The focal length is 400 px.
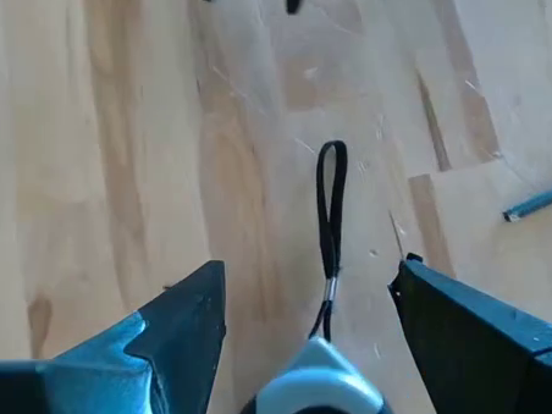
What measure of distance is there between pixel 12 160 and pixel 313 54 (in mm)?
152

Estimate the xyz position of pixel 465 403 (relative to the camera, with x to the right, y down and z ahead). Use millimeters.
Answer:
(36, 37, 74)

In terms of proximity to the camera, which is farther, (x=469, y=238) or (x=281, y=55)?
(x=281, y=55)

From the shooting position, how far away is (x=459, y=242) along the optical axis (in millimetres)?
164

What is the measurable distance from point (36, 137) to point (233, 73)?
0.330 ft

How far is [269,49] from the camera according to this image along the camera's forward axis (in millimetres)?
187

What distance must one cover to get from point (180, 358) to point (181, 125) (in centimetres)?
13.5

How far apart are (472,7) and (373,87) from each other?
2.36 inches

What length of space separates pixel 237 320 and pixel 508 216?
0.398 feet

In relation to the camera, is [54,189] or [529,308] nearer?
[529,308]

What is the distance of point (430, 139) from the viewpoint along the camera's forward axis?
172 mm

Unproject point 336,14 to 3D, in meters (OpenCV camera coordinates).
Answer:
(0.029, -0.092, 0.187)

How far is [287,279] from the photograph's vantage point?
0.17m

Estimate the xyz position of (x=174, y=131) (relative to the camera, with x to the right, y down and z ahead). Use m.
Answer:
(-0.047, -0.035, 0.184)

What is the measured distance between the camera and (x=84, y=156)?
18.6cm

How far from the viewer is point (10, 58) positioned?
0.20 m

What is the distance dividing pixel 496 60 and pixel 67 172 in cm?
20.3

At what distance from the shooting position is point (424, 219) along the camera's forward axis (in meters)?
0.17

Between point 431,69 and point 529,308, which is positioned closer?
point 529,308

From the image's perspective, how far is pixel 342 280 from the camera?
165 mm

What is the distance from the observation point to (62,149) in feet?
0.61
